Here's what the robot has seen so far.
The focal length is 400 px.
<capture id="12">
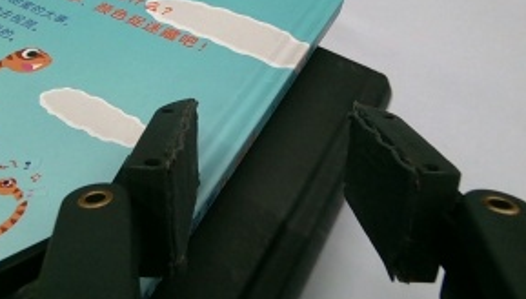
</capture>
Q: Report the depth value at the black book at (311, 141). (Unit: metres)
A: 0.148m.
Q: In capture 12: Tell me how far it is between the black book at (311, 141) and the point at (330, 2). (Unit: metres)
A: 0.071m.
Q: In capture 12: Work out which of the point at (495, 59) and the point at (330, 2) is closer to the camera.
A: The point at (330, 2).
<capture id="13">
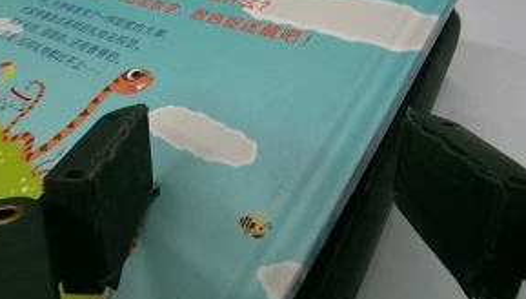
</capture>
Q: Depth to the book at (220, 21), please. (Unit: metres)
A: 0.157m.
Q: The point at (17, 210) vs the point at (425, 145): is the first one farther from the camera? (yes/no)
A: No.
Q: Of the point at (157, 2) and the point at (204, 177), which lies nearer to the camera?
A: The point at (204, 177).
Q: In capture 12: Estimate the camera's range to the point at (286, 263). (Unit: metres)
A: 0.118m.
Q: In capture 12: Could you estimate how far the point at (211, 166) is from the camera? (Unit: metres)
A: 0.104m.
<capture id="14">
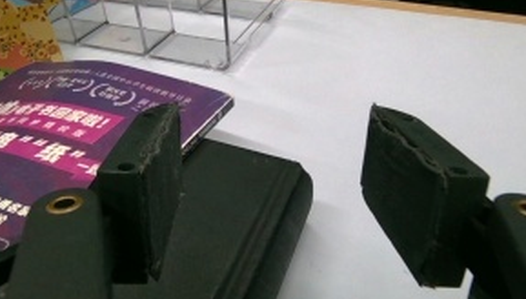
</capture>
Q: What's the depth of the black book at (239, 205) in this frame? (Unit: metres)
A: 0.165m.
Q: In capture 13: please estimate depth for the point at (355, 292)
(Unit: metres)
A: 0.123m.
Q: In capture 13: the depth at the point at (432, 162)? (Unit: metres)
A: 0.085m.
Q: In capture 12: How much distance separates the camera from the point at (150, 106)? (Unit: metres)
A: 0.120m.
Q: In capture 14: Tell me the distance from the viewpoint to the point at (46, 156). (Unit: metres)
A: 0.177m.
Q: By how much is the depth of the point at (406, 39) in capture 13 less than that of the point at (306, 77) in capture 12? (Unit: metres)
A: 0.050m.
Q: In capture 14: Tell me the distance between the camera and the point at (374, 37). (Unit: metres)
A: 0.357m.
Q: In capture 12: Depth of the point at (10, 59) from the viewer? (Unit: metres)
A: 0.131m.
